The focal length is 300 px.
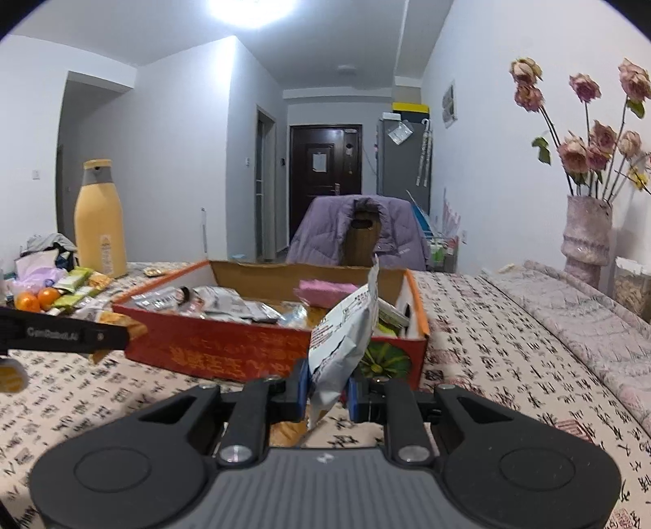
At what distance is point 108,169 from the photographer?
574mm

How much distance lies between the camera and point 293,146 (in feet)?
14.938

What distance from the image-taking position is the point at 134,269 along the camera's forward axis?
28.72 inches

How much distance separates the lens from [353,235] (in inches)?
50.49

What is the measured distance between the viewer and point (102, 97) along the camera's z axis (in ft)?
7.940

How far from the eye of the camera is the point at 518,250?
1.091 metres

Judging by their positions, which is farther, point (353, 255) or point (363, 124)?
point (363, 124)

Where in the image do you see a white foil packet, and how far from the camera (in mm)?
(346, 333), 113 mm

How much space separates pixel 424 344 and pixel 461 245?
6.262ft

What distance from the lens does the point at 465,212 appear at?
1.804m

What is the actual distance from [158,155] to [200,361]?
128.65 inches

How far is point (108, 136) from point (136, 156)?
64.3 cm

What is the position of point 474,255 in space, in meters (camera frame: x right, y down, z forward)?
(0.881, -0.229, 1.649)

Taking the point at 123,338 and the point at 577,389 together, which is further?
the point at 577,389

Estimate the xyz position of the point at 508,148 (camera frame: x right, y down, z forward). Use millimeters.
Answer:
(834, -667, 1089)

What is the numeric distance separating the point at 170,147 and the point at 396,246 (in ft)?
8.876

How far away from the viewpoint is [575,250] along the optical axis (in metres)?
0.506

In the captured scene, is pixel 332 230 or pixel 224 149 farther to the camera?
pixel 224 149
